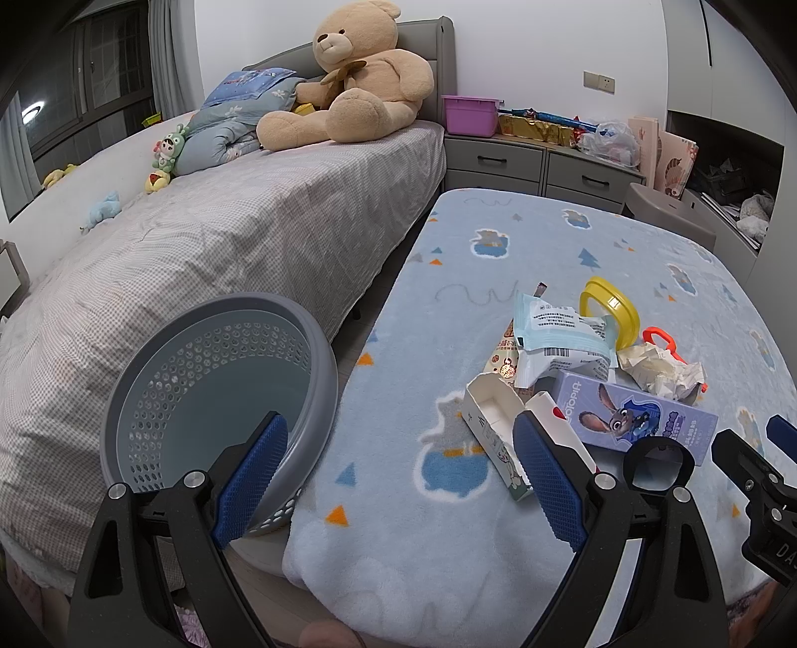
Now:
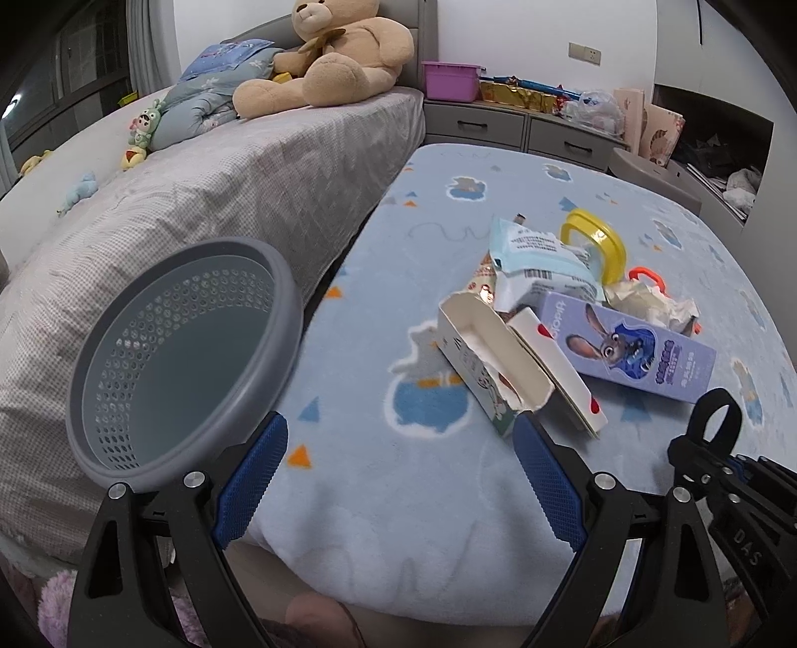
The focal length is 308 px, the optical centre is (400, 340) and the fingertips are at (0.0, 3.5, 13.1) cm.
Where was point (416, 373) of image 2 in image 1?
[442, 443]
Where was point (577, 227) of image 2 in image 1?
[594, 295]
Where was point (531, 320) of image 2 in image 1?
[548, 404]
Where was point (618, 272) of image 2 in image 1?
[632, 338]
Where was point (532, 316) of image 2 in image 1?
[549, 400]
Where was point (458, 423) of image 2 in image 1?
[478, 489]
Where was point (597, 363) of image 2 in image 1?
[606, 435]
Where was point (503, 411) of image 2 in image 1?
[518, 483]
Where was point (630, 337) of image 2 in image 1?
[637, 411]
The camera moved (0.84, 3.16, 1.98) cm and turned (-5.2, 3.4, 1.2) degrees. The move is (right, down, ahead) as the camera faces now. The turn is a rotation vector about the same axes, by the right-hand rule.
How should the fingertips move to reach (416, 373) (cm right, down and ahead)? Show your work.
Same point in image 1: (442, 443)
Lens distortion: too large to triangulate
Depth by eye ≈ 19.3 cm
Right of the camera = (x - centre x) · depth / focal length = (416 - 400) · 19.3 / 308 = 1.0 cm
Down from the camera = (y - centre y) · depth / focal length = (373 - 340) · 19.3 / 308 = 2.1 cm
From the fingertips = (right, down, depth) - fingertips = (1.0, 2.1, 19.3) - (0.0, 3.5, 13.1) = (1.0, -1.4, 6.2) cm
Between the fingers? no
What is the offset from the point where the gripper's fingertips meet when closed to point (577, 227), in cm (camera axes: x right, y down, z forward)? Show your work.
Same point in image 1: (594, 295)
Lens distortion: too large to triangulate
Depth by eye ≈ 21.2 cm
Right of the camera ≈ 14.7 cm
Down from the camera ≈ -9.4 cm
From the fingertips = (right, down, depth) - fingertips = (14.7, -9.4, 21.2) - (0.0, 3.5, 13.1) = (14.7, -12.9, 8.1) cm
Between the fingers? no
